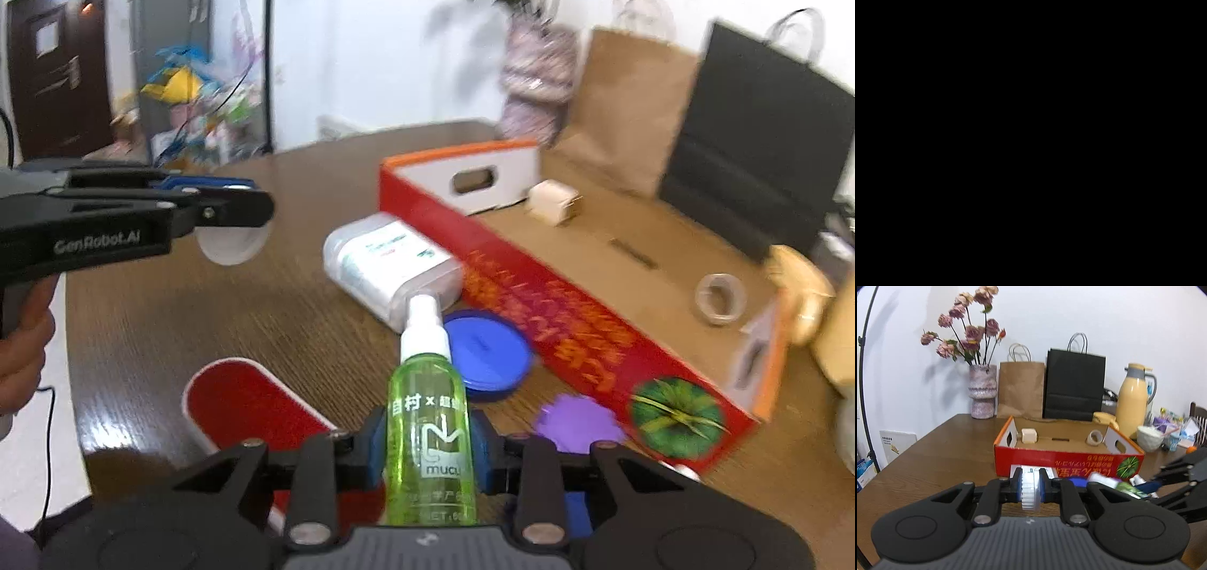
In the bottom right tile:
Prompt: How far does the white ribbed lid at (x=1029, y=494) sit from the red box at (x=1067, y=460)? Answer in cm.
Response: 18.9cm

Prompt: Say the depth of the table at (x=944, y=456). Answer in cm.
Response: 37.6cm

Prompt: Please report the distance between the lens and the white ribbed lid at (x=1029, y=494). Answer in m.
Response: 0.126m

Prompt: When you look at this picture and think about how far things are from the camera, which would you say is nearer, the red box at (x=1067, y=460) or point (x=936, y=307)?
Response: The red box at (x=1067, y=460)

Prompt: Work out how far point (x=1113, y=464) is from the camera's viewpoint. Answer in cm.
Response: 30.4cm

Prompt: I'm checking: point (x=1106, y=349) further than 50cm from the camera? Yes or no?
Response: Yes

